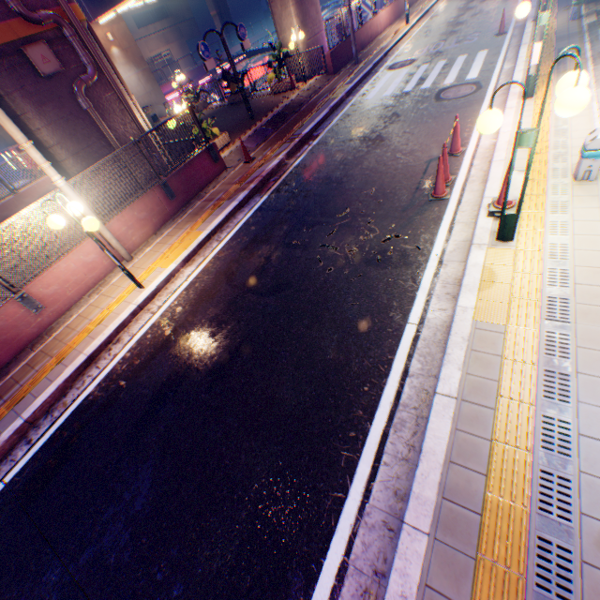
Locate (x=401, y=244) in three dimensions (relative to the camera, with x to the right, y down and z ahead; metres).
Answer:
(1.96, -1.08, 5.79)

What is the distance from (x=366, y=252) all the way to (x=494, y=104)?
22.4 feet

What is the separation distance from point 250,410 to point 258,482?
96 cm

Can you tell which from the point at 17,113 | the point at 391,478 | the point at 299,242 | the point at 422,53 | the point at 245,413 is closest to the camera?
the point at 391,478

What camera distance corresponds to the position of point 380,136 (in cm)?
949

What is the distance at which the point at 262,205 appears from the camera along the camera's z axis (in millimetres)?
8703

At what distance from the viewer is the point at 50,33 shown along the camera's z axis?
7445 millimetres

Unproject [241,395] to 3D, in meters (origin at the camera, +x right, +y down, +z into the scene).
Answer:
(-0.89, 1.45, 4.58)

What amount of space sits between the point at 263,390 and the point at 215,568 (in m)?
2.03

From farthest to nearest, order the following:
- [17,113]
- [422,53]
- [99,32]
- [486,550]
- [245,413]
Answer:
[99,32], [422,53], [17,113], [245,413], [486,550]

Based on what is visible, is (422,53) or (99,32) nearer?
(422,53)

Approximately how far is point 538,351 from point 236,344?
4.31 metres

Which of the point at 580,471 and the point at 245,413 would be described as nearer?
the point at 580,471

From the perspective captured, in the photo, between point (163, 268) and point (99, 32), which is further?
point (99, 32)

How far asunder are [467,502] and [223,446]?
9.58 feet

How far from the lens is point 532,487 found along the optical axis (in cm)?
273

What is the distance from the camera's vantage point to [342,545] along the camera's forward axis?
9.93ft

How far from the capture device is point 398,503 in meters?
3.10

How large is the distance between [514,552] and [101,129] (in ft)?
38.7

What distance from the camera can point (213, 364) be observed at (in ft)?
17.0

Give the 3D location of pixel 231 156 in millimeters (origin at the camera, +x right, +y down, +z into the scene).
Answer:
(-2623, -5479, 11422)

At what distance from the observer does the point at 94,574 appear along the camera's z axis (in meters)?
3.53

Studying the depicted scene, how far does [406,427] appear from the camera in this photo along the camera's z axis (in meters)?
3.56
